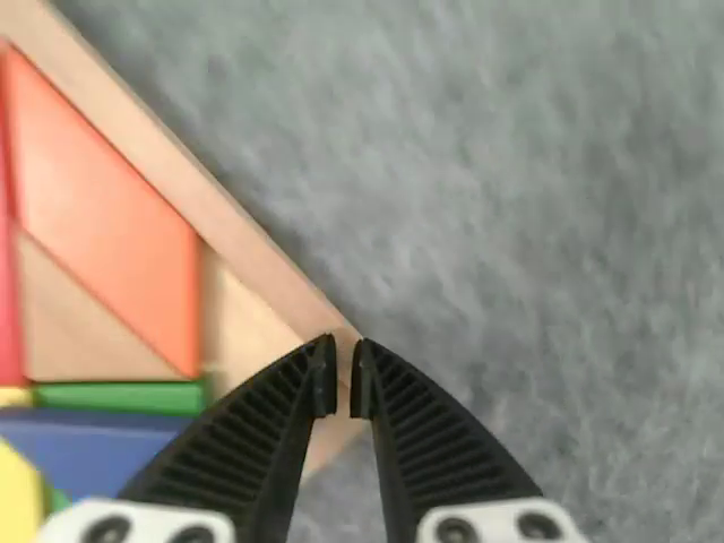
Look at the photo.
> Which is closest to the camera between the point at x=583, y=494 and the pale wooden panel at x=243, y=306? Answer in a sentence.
In the depth comparison of the point at x=583, y=494 and the pale wooden panel at x=243, y=306, the closer one is the pale wooden panel at x=243, y=306.
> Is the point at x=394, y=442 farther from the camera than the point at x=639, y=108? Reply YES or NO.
NO
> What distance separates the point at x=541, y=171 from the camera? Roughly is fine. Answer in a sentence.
The point at x=541, y=171 is at a depth of 14 cm.
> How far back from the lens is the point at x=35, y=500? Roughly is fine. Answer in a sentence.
Along the camera's viewing axis, the point at x=35, y=500 is 13 cm out.
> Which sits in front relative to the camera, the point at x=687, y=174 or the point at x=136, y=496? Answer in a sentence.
Between the point at x=687, y=174 and the point at x=136, y=496, the one more in the foreground is the point at x=136, y=496.
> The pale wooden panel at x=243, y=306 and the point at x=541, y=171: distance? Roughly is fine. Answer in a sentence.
The distance from the pale wooden panel at x=243, y=306 to the point at x=541, y=171 is 9 cm.
